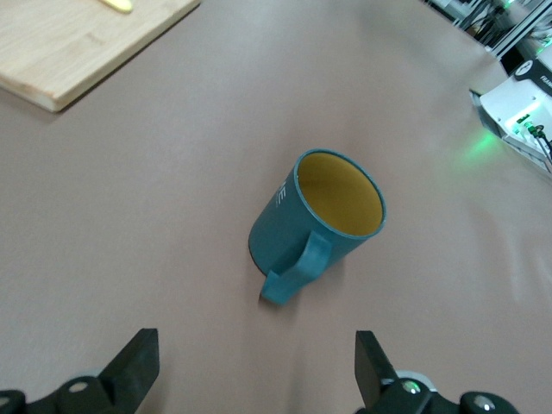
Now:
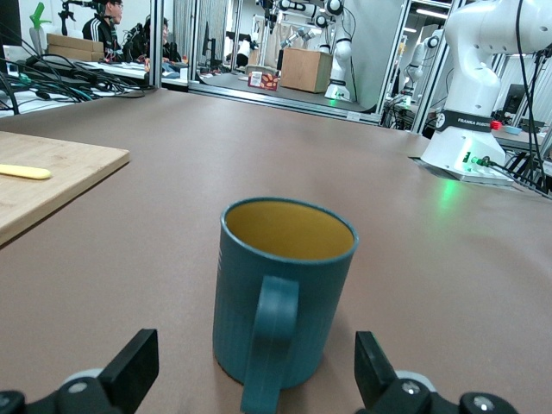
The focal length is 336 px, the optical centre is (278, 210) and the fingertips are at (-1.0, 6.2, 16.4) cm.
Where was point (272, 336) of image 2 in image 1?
[304, 273]
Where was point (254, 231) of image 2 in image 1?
[313, 177]
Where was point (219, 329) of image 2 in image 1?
[258, 232]
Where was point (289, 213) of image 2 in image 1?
[343, 168]
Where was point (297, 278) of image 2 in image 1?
[333, 241]
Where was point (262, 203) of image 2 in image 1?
[327, 154]
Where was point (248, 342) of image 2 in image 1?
[280, 256]
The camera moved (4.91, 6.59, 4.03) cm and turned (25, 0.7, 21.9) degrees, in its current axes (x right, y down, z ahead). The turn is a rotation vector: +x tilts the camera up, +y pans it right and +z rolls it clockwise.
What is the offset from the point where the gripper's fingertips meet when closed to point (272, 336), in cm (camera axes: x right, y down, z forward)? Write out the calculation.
In image 1: (304, 273)
Lens distortion: small
Corrected for the turn = (304, 273) rotated by (-25, -0.7, -21.9) degrees = (362, 428)
Parallax in y = 428 - 336 = 92 px
Pixels from centre = 428 - 210 = 218 px
Depth = (focal length * move down - pixels from centre * move ahead) / parallax = (336 * 6.59 - 218 * 4.03) / 92 = (2214.24 - 878.54) / 92 = 1335.7 / 92 = 14.5 cm
Right of the camera = (x - centre x) * depth / focal length = (272 - 278) * 14.5 / 336 = -0.3 cm
Down from the camera = (y - centre y) * depth / focal length = (336 - 210) * 14.5 / 336 = 5.4 cm
Offset = (right, down, depth) - fingertips = (-0.3, 5.4, 14.5) - (-1.0, 6.2, 16.4) = (0.7, -0.8, -1.9) cm
Between the fingers? yes
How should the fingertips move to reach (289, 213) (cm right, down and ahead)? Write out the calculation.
In image 1: (343, 168)
Lens distortion: small
Corrected for the turn = (343, 168) rotated by (-25, -0.7, -21.9) degrees = (348, 293)
Parallax in y = 293 - 213 = 80 px
Pixels from centre = 293 - 210 = 83 px
Depth = (focal length * move down - pixels from centre * move ahead) / parallax = (336 * 6.59 - 83 * 4.03) / 80 = (2214.24 - 334.49) / 80 = 1879.75 / 80 = 23.5 cm
Right of the camera = (x - centre x) * depth / focal length = (289 - 278) * 23.5 / 336 = 0.8 cm
Down from the camera = (y - centre y) * depth / focal length = (213 - 210) * 23.5 / 336 = 0.2 cm
Offset = (right, down, depth) - fingertips = (0.8, 0.2, 23.5) - (-1.0, 6.2, 16.4) = (1.8, -6.0, 7.1) cm
Between the fingers? no
